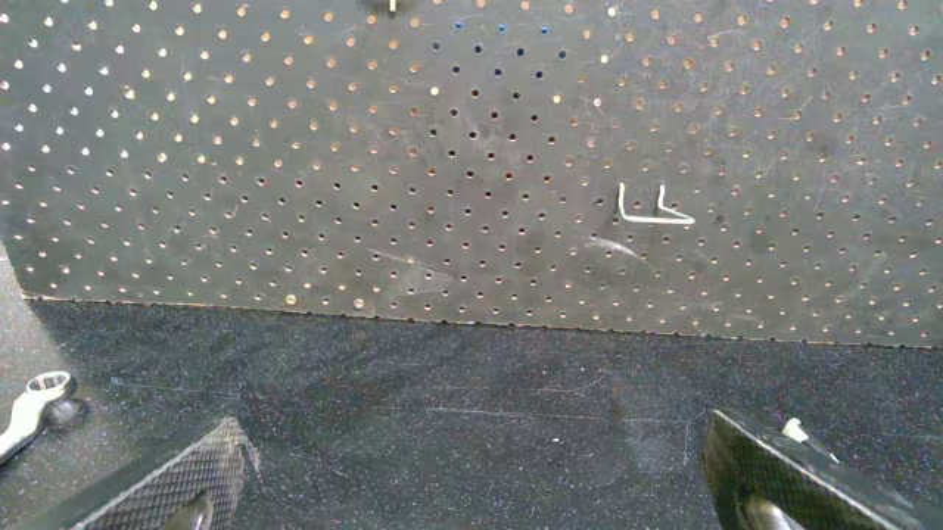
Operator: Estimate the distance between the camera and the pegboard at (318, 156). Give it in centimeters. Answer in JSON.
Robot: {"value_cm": 31.8}
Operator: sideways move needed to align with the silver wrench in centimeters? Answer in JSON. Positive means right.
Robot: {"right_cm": -25.2}
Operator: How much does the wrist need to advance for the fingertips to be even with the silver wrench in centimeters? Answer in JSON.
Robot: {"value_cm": 13.1}
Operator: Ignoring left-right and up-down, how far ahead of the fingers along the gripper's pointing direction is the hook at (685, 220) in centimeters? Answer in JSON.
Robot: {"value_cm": 24.9}
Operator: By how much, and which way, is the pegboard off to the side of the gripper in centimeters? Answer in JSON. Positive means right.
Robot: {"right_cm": -11.1}
